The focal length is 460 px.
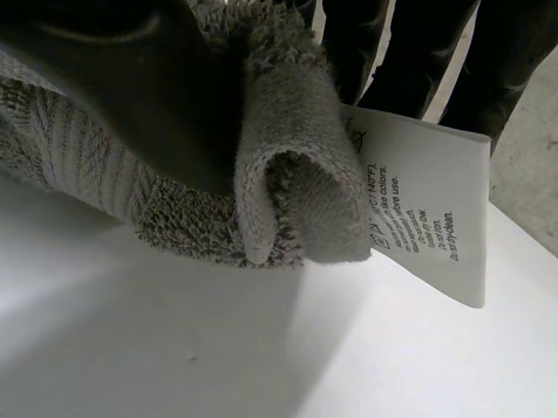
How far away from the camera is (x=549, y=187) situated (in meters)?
0.591

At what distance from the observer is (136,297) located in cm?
17.2

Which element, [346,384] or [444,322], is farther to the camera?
[444,322]

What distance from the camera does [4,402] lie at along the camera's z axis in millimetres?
120

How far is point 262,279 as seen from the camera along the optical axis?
0.222 m

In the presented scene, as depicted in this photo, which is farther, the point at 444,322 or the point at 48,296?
the point at 444,322

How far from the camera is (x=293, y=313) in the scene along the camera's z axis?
0.707 ft

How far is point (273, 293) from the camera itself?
0.218 meters

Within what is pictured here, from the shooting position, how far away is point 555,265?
0.569 metres

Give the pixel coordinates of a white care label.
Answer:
(427, 217)

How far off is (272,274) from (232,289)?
30 millimetres

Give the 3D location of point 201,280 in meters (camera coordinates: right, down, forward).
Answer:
(-0.033, 0.031, 0.199)

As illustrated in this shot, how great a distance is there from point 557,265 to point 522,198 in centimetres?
9.7

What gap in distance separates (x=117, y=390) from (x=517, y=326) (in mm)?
311

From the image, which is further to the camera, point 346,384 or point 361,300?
point 361,300

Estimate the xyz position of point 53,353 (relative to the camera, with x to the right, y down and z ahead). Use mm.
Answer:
(-68, 43, 138)

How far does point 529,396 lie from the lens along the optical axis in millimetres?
272

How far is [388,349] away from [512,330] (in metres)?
0.154
